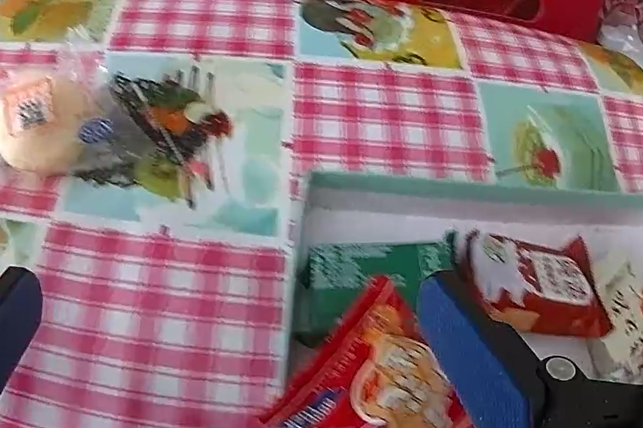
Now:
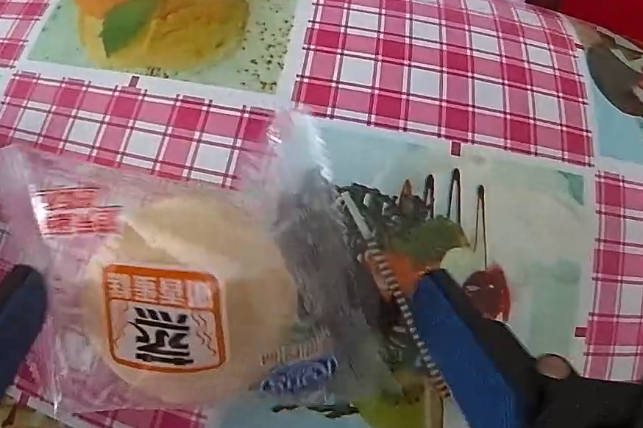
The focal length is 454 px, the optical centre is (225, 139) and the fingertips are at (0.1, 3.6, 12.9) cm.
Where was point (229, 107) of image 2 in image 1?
[76, 51]
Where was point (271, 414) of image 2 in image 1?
[92, 188]
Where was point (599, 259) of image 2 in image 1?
[298, 106]
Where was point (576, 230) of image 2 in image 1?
[278, 92]
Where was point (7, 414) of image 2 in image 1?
out of view
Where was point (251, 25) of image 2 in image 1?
[91, 13]
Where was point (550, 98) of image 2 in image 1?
[265, 29]
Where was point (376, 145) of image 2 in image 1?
[151, 60]
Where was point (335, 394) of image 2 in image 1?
[125, 175]
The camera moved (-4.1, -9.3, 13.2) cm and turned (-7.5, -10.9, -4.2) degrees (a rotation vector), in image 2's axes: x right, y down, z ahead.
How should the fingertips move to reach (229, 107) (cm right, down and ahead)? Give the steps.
Match in image 1: (76, 51)
Lens distortion: too large to triangulate
Depth ≈ 16.8 cm
Right of the camera = (x - centre x) · depth / focal length = (229 - 225) · 16.8 / 454 = 0.1 cm
Down from the camera = (y - centre y) · depth / focal length = (107 - 139) · 16.8 / 454 = -1.2 cm
From the fingertips = (right, down, depth) - fingertips = (0.1, -1.2, 16.8) - (0.1, 3.6, 12.9) = (0.0, -4.8, 3.9) cm
Between the fingers? no
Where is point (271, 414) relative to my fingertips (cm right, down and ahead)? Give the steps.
Match in image 1: (92, 188)
Lens distortion: too large to triangulate
Depth ≈ 11.9 cm
Right of the camera ≈ 1.4 cm
Down from the camera ≈ 8.3 cm
From the fingertips = (right, down, depth) - fingertips = (1.4, 8.3, 11.9) - (0.1, 3.6, 12.9) = (1.3, 4.7, -1.0) cm
Between the fingers? no
